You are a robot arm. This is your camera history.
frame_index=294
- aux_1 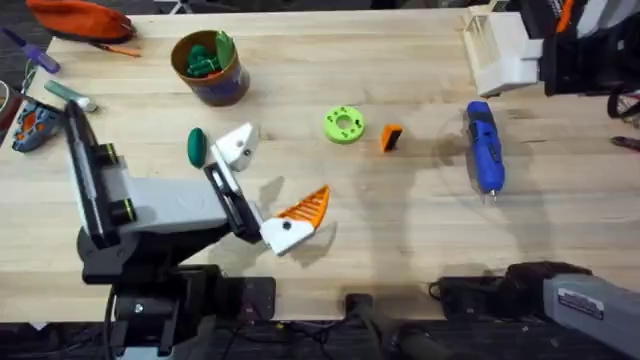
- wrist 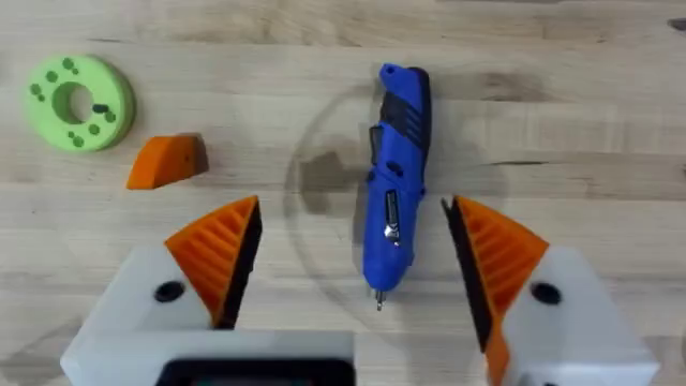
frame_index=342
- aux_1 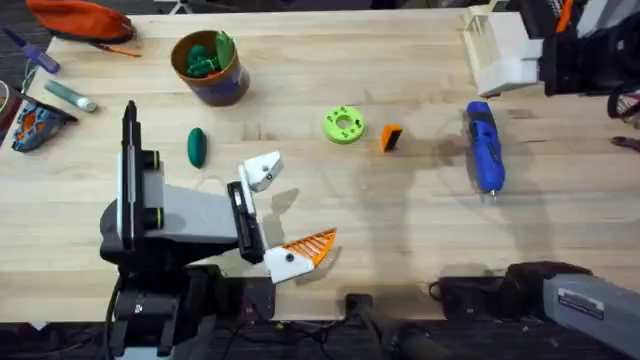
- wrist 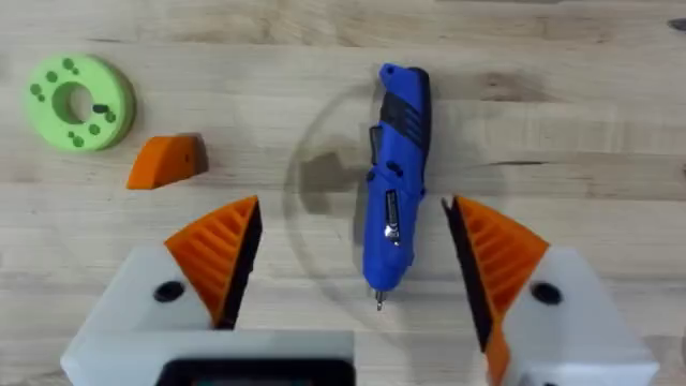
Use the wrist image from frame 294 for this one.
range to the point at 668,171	38 centimetres
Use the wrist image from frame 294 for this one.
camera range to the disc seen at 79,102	37 centimetres
